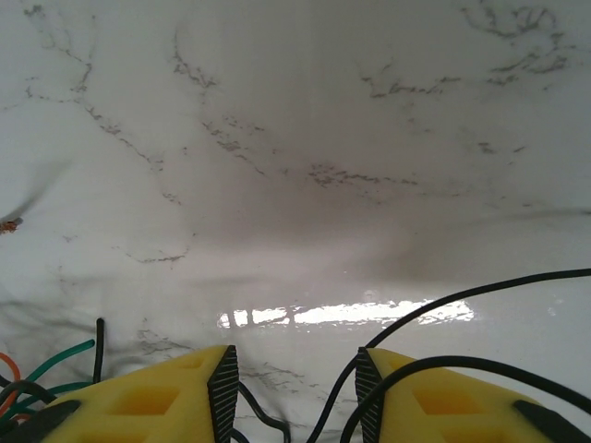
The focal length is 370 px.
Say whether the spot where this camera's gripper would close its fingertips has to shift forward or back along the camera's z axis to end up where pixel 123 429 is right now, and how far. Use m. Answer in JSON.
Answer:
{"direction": "back", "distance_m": 0.034}

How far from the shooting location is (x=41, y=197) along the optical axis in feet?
0.432

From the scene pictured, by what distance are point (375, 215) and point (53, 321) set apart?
0.454 feet

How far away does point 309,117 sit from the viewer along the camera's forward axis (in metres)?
0.103

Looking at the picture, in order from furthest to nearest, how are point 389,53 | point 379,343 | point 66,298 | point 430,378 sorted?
point 66,298, point 379,343, point 389,53, point 430,378

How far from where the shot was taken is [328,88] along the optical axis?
3.92 inches

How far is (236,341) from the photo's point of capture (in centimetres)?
13.3

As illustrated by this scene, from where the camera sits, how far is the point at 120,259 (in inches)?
5.23

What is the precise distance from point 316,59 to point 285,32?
11mm

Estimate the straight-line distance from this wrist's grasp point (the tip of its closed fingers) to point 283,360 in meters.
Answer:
0.041

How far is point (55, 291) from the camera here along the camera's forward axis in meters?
0.145

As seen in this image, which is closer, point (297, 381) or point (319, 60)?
point (319, 60)

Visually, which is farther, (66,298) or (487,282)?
(66,298)

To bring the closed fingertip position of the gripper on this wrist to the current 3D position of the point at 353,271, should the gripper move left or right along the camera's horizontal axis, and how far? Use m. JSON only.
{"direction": "right", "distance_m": 0.018}

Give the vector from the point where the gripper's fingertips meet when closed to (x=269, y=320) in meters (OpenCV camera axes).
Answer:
(-0.010, -0.002, 0.034)

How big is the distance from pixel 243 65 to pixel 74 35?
5.5 centimetres

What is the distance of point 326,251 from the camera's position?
11.5 centimetres

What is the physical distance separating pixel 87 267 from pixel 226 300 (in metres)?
0.056

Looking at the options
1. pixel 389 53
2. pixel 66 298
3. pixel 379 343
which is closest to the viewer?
pixel 389 53

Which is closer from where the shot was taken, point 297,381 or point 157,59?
point 157,59

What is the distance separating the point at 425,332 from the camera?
0.116 meters

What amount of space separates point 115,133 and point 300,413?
0.119 metres

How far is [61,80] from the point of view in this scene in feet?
0.379

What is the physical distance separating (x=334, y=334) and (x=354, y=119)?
7.0cm

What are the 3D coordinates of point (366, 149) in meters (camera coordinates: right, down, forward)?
(0.020, -0.021, 0.103)

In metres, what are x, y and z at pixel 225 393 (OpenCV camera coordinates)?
(-0.017, 0.042, 0.089)

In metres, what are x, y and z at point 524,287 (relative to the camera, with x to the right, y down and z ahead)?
(0.066, 0.018, 0.105)
